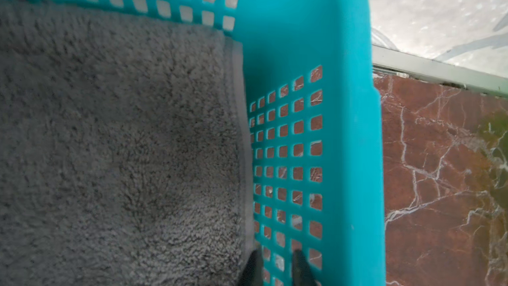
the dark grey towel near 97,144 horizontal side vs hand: left
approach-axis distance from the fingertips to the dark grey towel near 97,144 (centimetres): 4.2
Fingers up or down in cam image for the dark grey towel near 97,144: up
